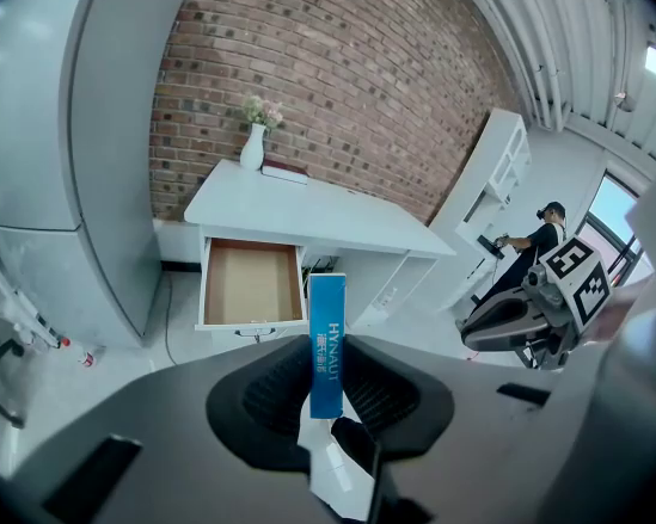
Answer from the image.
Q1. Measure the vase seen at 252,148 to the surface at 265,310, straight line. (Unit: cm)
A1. 73 centimetres

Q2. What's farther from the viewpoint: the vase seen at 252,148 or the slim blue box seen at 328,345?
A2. the vase

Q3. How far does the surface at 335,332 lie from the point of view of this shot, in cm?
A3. 11 centimetres

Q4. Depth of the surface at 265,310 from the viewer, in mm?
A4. 616 millimetres

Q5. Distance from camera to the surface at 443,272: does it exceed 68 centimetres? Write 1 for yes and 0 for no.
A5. 1

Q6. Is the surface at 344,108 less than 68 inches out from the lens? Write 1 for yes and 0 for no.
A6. 1

